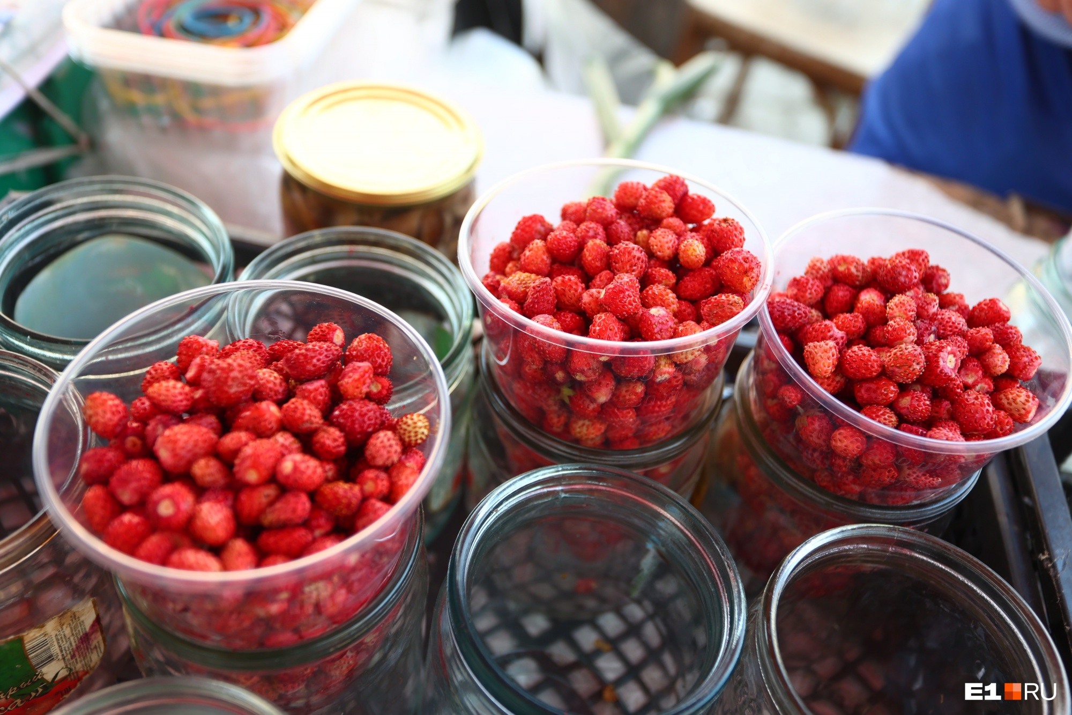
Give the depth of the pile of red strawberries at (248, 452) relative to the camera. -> Looks like 24.7 centimeters.
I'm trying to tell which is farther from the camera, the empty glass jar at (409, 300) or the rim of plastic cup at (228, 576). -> Probably the empty glass jar.
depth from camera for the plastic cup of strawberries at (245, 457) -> 24.7 centimeters or so.
